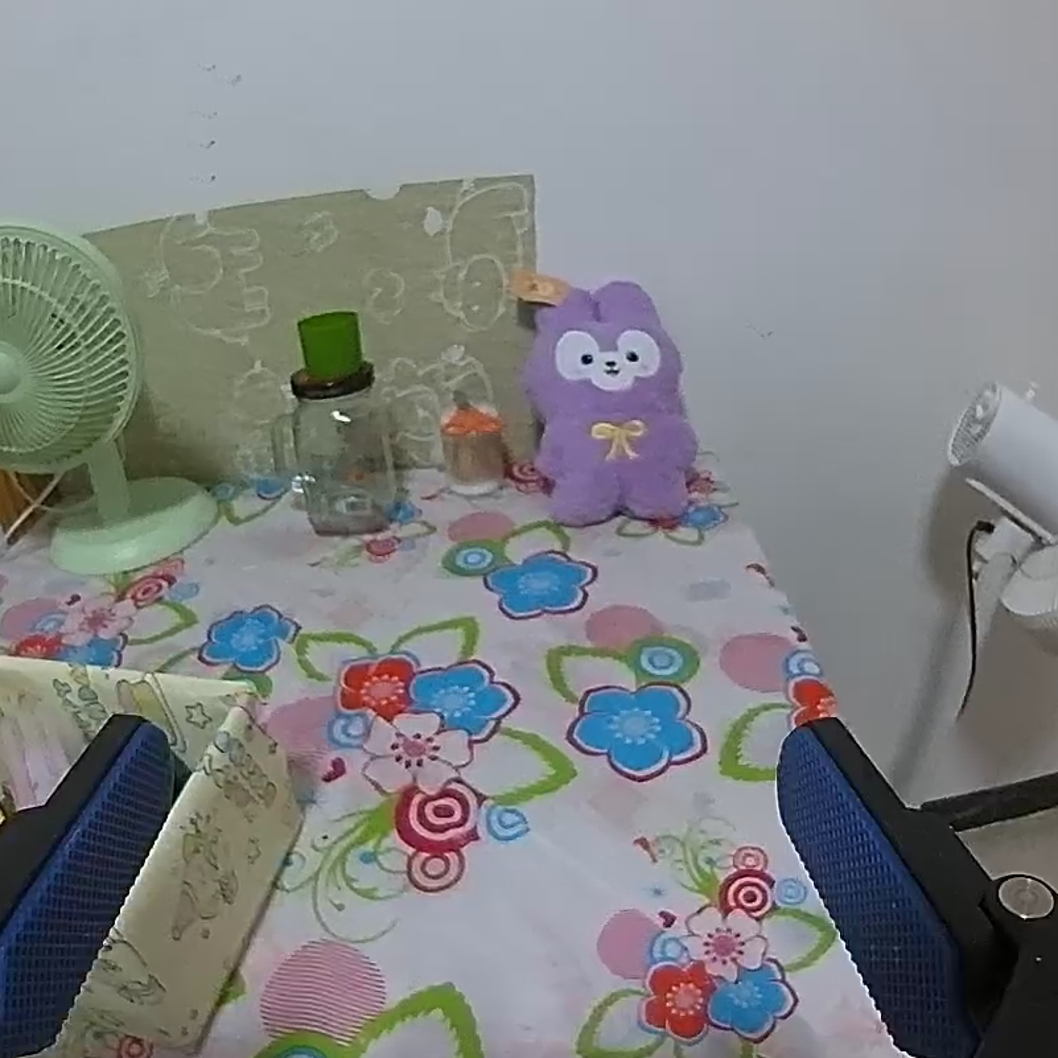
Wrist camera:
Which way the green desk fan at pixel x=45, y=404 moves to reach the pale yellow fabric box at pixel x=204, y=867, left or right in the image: right.
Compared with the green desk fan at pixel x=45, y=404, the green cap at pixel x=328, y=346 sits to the right in the photo.
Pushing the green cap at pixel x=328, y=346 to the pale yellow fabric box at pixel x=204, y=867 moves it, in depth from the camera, closer
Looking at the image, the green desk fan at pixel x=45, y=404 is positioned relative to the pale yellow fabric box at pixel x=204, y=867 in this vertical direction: up.
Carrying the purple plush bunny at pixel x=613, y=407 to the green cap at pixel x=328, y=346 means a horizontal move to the left in the frame.
